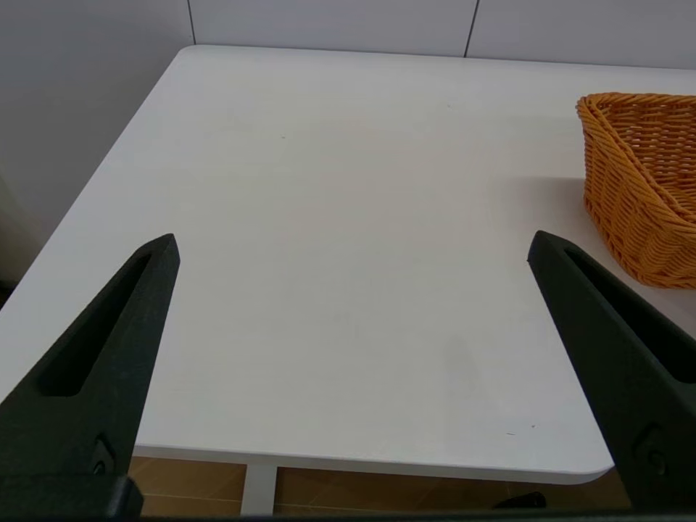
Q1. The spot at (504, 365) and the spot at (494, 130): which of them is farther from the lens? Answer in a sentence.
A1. That's the spot at (494, 130).

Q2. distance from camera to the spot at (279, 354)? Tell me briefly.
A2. Maybe 12.5 in.

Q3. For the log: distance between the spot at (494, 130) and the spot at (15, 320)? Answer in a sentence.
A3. That's roughly 20.1 in.

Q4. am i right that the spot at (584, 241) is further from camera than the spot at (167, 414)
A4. Yes.

